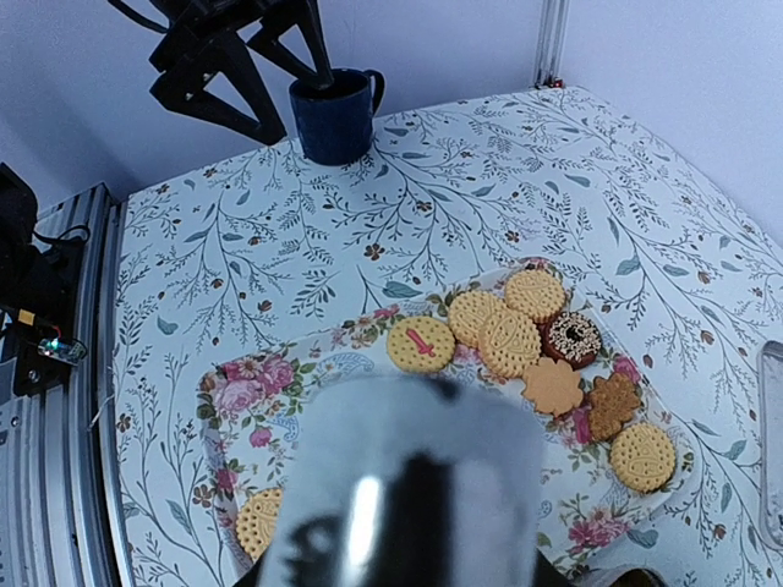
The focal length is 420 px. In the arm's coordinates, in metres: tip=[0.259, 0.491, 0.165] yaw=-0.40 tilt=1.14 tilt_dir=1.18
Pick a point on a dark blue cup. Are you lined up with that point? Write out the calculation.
Dark blue cup: pixel (333, 116)
Where the gripper would land if it went straight down: (406, 551)
Error right in the image: about -0.059 m
Error up in the image: about 0.369 m
Image right, in the arm's axes = (cos(yaw), sin(yaw)) = (cos(-0.40), sin(-0.40)) = (0.921, -0.389)
Image up, in the arm's axes = (-sin(yaw), cos(yaw)) = (0.389, 0.921)
Move = error right * image right + error up * image up = -0.059 * (0.921, -0.389) + 0.369 * (0.389, 0.921) = (0.089, 0.363) m
Goal = tip + move = (0.259, 0.491) + (0.089, 0.363) = (0.348, 0.854) m
Length of the move = sqrt(0.089^2 + 0.363^2) = 0.374 m
Lined up (within 0.02 m)? 0.374 >= 0.02, so no
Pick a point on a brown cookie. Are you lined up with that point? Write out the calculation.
Brown cookie: pixel (553, 390)
Where the gripper would land if it went straight down: (406, 551)
Error right in the image: about 0.099 m
Error up in the image: about 0.092 m
Image right, in the arm's axes = (cos(yaw), sin(yaw)) = (cos(-0.40), sin(-0.40)) = (0.921, -0.389)
Image up, in the arm's axes = (-sin(yaw), cos(yaw)) = (0.389, 0.921)
Move = error right * image right + error up * image up = 0.099 * (0.921, -0.389) + 0.092 * (0.389, 0.921) = (0.127, 0.046) m
Goal = tip + move = (0.259, 0.491) + (0.127, 0.046) = (0.386, 0.537) m
Length of the move = sqrt(0.127^2 + 0.046^2) = 0.135 m
Lined up (within 0.02 m)? 0.135 >= 0.02, so no
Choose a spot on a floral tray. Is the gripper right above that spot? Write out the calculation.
Floral tray: pixel (253, 396)
Where the gripper would land if it went straight down: (406, 551)
Error right in the image: about -0.104 m
Error up in the image: about 0.103 m
Image right, in the arm's axes = (cos(yaw), sin(yaw)) = (cos(-0.40), sin(-0.40)) = (0.921, -0.389)
Image up, in the arm's axes = (-sin(yaw), cos(yaw)) = (0.389, 0.921)
Move = error right * image right + error up * image up = -0.104 * (0.921, -0.389) + 0.103 * (0.389, 0.921) = (-0.056, 0.135) m
Goal = tip + move = (0.259, 0.491) + (-0.056, 0.135) = (0.203, 0.626) m
Length of the move = sqrt((-0.056)^2 + 0.135^2) = 0.146 m
Lined up (within 0.02 m)? 0.146 >= 0.02, so no
